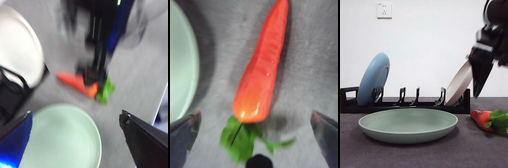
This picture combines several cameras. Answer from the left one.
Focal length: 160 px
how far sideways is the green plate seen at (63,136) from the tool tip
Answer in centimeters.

With respect to the gripper tips, the lateral displacement of the green plate seen at (63,136) is 3 centimeters to the left.

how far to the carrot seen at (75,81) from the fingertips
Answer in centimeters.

The Euclidean distance from the gripper fingertips to the carrot seen at (75,81) is 31 centimeters.

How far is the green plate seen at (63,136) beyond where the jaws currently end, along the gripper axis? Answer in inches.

Counting only the direction the gripper points, the green plate seen at (63,136) is ahead of the jaw tips by 8 inches.

